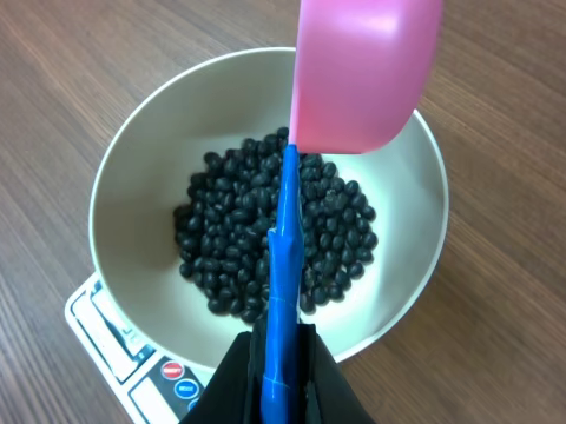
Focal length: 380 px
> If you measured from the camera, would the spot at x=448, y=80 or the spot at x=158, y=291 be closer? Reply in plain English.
Going with the spot at x=158, y=291.
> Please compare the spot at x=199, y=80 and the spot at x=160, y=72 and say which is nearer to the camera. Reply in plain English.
The nearer one is the spot at x=199, y=80.
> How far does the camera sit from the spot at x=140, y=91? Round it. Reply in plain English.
Around 34 centimeters.
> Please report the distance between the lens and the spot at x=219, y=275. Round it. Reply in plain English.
Approximately 22 centimeters.
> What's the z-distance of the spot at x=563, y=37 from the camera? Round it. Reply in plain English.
The camera is 31 centimeters from the spot at x=563, y=37.
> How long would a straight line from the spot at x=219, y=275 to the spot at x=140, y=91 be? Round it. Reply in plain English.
Close to 21 centimeters.
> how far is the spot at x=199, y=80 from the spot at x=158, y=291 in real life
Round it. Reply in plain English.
It's about 12 centimeters.
